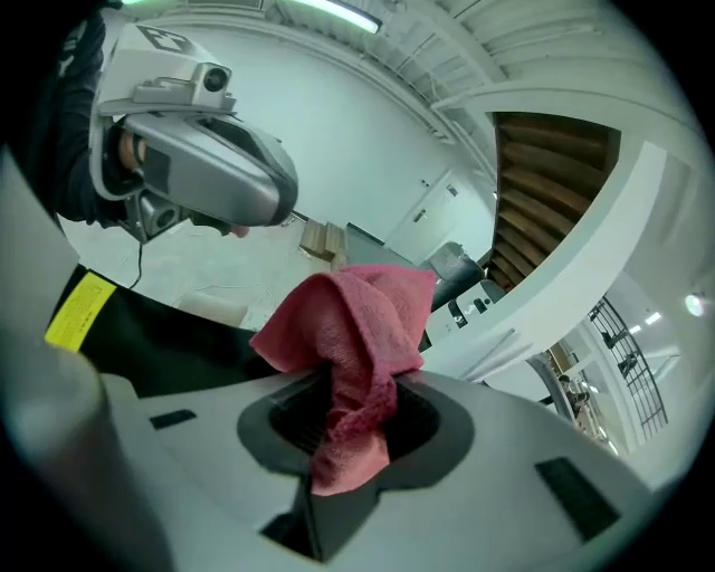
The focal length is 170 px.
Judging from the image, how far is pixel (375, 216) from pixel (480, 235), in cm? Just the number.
276
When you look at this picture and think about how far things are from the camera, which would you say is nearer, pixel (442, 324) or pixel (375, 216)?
pixel (442, 324)
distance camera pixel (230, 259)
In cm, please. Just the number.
160
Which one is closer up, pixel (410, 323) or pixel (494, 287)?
pixel (410, 323)
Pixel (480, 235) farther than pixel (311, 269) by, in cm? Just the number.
133
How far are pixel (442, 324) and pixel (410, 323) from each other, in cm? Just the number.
176
